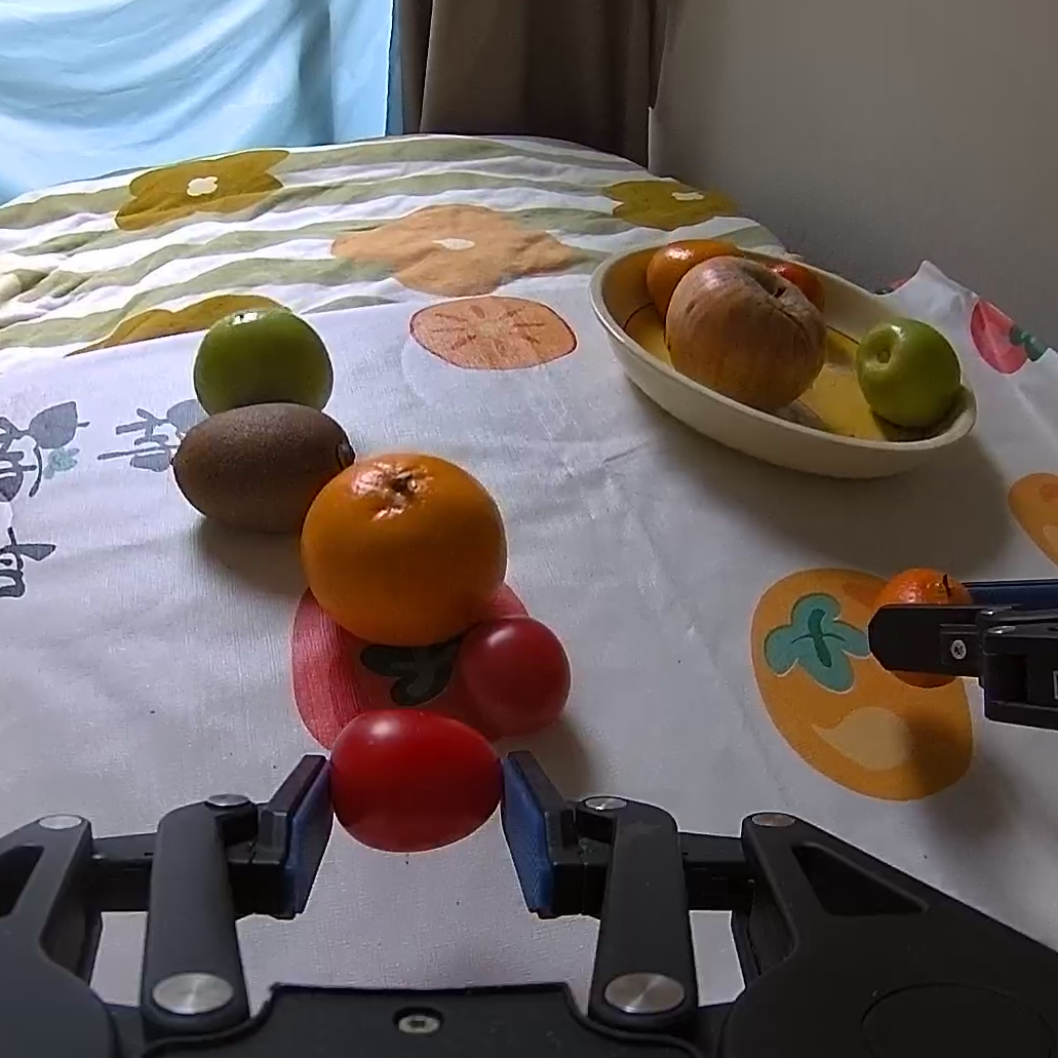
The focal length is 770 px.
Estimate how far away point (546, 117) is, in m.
1.358
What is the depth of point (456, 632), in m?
0.220
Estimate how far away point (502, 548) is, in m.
0.224
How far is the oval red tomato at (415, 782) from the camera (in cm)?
14.7
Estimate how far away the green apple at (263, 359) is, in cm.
30.8
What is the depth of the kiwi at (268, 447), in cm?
27.1
